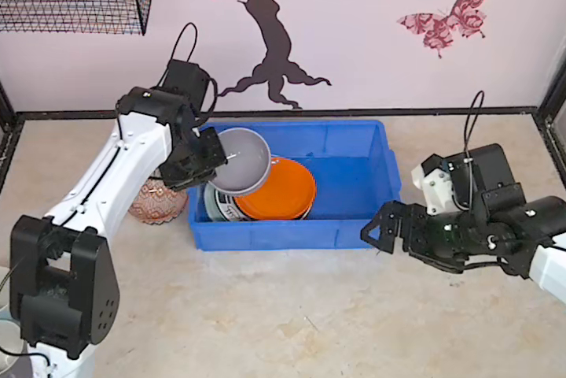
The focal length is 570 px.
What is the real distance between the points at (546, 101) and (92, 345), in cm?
108.8
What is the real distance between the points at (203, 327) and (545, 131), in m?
0.859
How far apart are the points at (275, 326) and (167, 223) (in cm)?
26.1
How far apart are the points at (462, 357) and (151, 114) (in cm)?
62.0
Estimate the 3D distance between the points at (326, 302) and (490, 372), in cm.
27.2
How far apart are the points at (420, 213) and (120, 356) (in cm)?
51.8
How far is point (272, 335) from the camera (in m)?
0.926
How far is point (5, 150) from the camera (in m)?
1.240
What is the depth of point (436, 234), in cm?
71.5
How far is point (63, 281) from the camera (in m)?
0.576
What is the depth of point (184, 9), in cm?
108.0
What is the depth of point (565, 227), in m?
0.569
